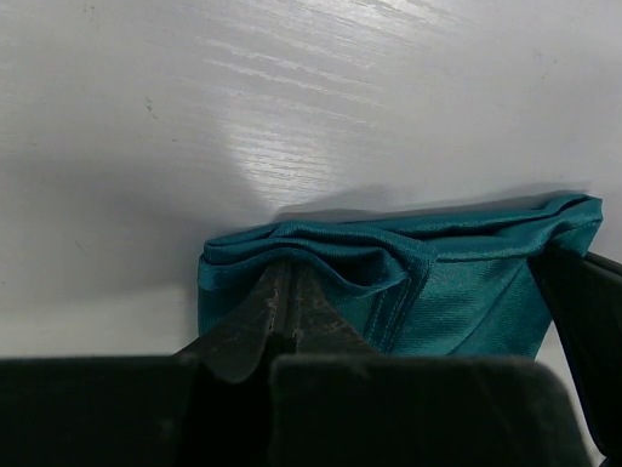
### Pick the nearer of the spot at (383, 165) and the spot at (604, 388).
Looks like the spot at (383, 165).

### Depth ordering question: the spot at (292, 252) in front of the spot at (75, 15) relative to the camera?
No.

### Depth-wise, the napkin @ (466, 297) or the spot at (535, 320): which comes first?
The napkin @ (466, 297) is closer.

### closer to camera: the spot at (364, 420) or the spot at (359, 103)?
It looks like the spot at (364, 420) is nearer.

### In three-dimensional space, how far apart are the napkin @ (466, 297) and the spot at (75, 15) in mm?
roughly 163 mm

